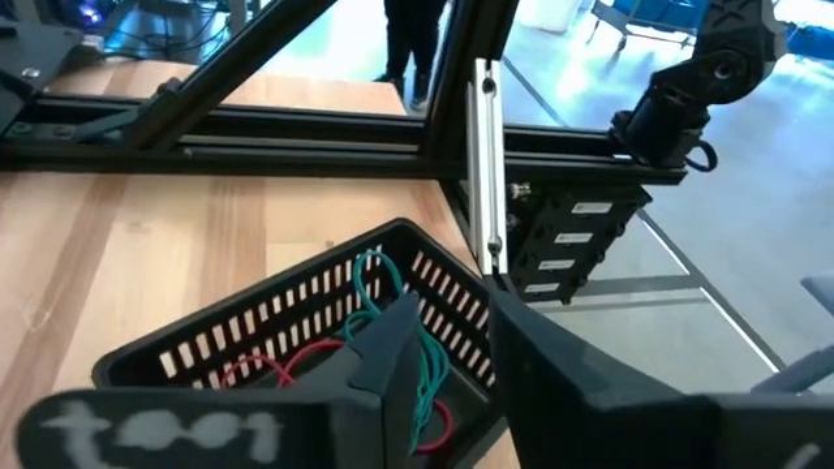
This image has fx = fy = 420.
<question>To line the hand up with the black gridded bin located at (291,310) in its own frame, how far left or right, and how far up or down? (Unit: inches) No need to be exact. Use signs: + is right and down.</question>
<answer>[-3, 2]</answer>
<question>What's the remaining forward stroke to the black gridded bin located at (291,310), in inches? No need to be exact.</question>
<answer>3</answer>
